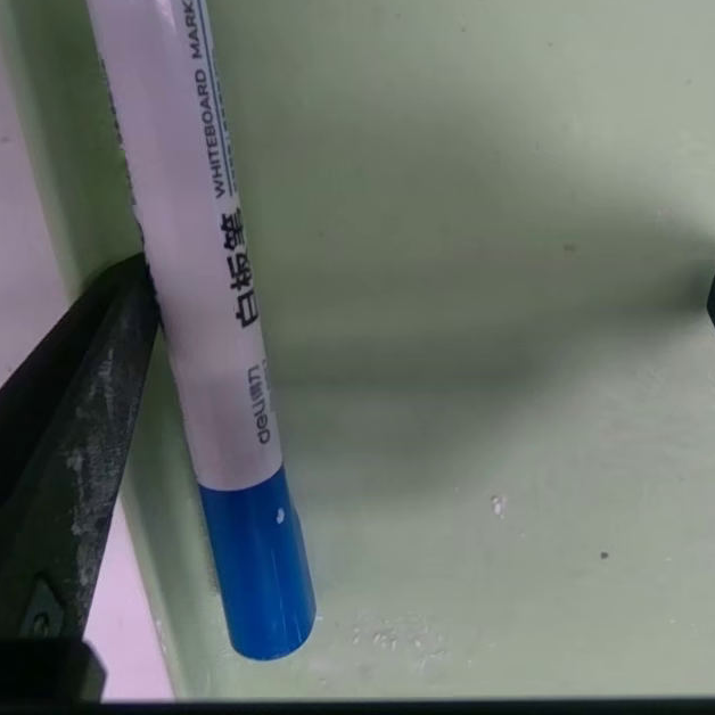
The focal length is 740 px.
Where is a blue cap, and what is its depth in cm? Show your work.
Position in the image: (256, 536)
Edge pixels: (217, 575), (307, 557)
Apparent size = sqrt((307 - 217)^2 + (575 - 557)^2) = 92 px
Physical size: about 1.7 cm
Depth = focal length * physical size / apparent size = 740 * 1.7 / 92 = 13.7 cm
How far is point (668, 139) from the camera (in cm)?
12.2
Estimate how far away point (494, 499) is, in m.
0.144
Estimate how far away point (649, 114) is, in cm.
12.0
